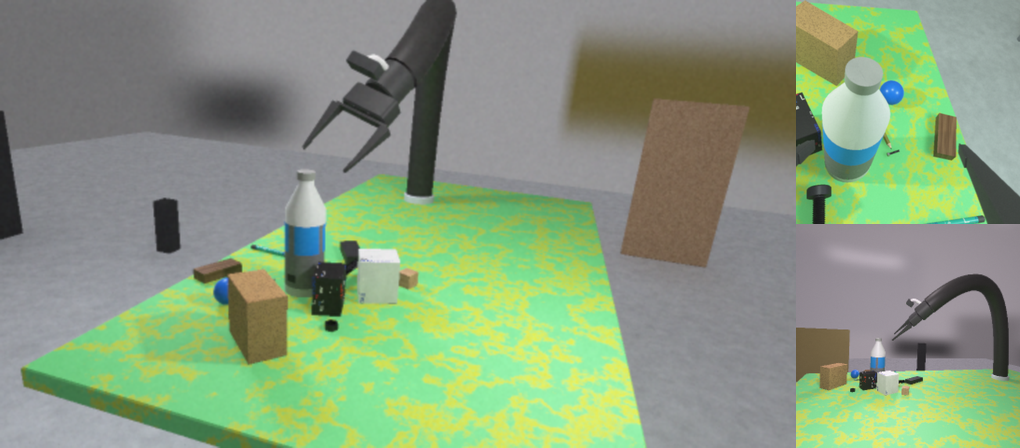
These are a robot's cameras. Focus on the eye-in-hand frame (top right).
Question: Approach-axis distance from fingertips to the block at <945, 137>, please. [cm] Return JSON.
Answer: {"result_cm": 24.4}

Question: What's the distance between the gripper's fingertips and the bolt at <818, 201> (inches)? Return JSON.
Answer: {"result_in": 8.0}

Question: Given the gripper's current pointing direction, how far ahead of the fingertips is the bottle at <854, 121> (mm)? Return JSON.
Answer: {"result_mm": 60}

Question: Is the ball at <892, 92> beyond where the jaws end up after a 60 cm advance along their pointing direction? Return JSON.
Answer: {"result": false}

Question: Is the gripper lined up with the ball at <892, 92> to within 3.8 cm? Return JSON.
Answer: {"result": true}

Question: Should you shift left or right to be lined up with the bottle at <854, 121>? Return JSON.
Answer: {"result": "left"}

